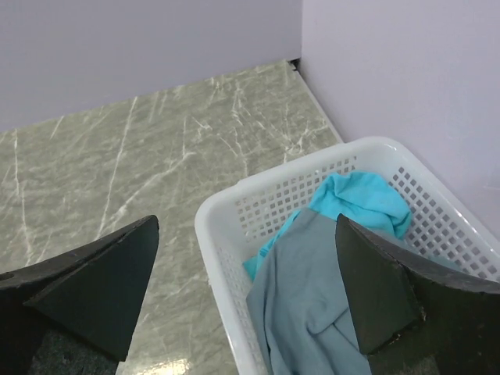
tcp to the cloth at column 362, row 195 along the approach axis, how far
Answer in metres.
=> 0.155 m
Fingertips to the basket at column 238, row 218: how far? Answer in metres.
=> 0.221 m
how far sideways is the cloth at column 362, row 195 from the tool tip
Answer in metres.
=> right: 0.136 m
